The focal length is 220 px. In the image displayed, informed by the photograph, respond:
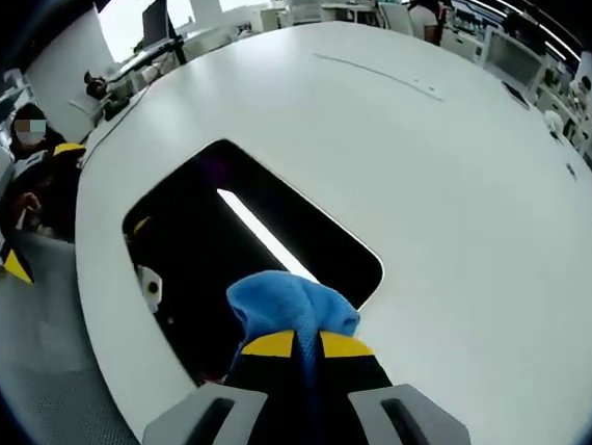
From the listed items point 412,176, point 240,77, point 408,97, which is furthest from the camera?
point 240,77

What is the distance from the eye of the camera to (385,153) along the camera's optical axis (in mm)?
207

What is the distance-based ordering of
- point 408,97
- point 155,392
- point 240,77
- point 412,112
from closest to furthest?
point 155,392 < point 412,112 < point 408,97 < point 240,77

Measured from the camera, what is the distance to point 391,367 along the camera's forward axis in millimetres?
113

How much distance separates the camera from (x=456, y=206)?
168 millimetres

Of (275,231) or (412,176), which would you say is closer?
(275,231)

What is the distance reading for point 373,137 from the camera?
220mm

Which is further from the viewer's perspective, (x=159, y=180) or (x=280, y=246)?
(x=159, y=180)

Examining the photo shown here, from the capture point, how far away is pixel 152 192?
21.1cm

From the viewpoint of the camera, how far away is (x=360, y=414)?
4.2 centimetres

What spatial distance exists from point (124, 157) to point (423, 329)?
17.94 inches

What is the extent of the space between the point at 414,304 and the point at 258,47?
712mm

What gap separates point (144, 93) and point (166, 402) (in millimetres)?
749

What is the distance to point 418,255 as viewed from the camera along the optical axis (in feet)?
0.494

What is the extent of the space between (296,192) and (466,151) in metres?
0.226

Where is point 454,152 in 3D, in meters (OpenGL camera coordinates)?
(0.189, 0.087, -0.203)

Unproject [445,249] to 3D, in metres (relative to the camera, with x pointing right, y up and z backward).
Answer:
(0.122, -0.020, -0.150)

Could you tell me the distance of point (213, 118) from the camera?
279mm

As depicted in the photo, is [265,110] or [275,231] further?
[265,110]

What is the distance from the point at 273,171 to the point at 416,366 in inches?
7.84

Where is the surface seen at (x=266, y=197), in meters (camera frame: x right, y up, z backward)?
(-0.025, 0.022, -0.184)

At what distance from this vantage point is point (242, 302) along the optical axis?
0.123m

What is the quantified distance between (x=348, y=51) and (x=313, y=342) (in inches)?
22.70
